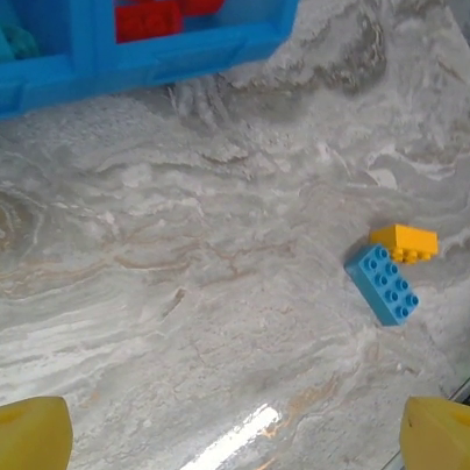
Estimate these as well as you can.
Input: So in this frame, is the yellow lego @ (411, 244) off to the left or the right of the gripper?
Output: right
Input: Toward which side of the picture must the light blue lego @ (387, 291) be pushed to come into line with the gripper?
Output: left
